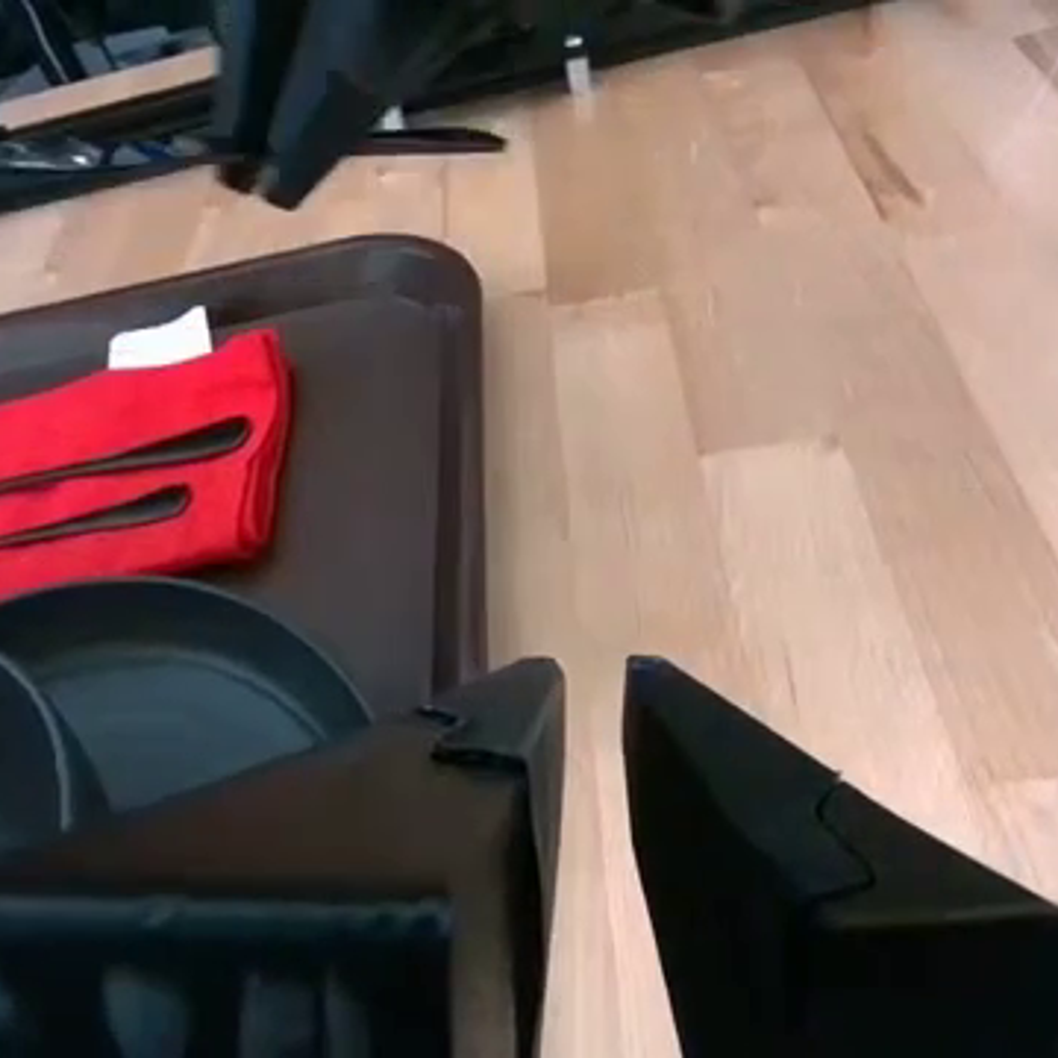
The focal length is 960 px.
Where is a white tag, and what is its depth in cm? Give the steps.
Location: (157, 348)
Edges: (110, 361), (208, 328)
Size in pixels = sqrt((208 - 110)**2 + (361 - 328)**2) = 103 px
True size ~ 4.8 cm
Distance from the camera = focal length * true size / size in pixels = 960 * 4.8 / 103 = 44.7 cm
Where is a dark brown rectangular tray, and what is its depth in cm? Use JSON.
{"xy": [371, 574], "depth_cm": 33.1}
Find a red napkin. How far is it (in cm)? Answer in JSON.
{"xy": [119, 409], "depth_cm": 40.2}
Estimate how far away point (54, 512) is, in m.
0.379
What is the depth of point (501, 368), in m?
0.389
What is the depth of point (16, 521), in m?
0.382
